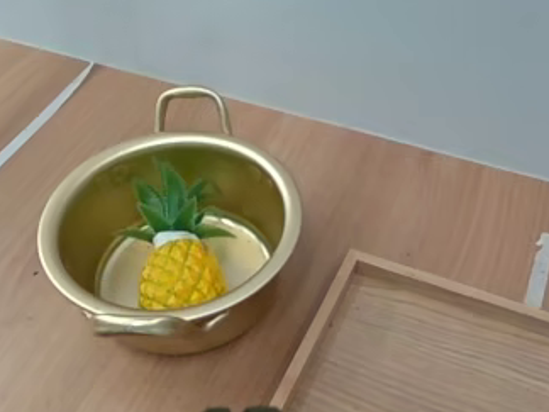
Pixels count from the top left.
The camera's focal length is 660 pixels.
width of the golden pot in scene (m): 0.16
